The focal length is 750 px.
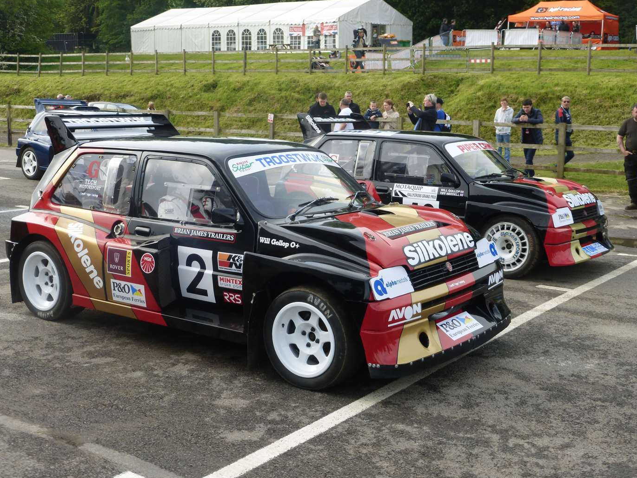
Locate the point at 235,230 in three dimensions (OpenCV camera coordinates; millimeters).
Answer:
(-626, -67, 5673)

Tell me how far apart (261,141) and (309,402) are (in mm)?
2580

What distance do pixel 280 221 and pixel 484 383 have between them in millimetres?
1918

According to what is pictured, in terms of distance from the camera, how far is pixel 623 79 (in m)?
24.8

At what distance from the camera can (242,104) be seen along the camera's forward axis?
31.2 m

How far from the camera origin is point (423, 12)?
5638 centimetres

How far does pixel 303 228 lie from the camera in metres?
5.46

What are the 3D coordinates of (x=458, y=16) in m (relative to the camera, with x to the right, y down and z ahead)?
(10.40, -16.51, 56.00)

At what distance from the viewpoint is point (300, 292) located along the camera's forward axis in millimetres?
5206

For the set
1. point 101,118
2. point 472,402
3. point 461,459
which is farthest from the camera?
point 101,118

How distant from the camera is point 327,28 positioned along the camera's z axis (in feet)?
139

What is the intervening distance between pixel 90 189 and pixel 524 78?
2220cm

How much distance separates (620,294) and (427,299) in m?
3.94

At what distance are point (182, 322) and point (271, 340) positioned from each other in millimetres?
901

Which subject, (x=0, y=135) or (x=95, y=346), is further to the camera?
(x=0, y=135)

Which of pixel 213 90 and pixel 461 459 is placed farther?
pixel 213 90

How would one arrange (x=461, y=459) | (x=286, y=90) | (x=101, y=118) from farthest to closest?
1. (x=286, y=90)
2. (x=101, y=118)
3. (x=461, y=459)

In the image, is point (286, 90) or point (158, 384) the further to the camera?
point (286, 90)

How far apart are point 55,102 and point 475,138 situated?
48.5 feet

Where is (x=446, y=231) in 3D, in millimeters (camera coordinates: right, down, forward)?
(984, -57, 5792)

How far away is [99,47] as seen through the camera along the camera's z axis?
254 ft

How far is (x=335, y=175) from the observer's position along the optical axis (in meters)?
6.55

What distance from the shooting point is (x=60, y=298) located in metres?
6.78
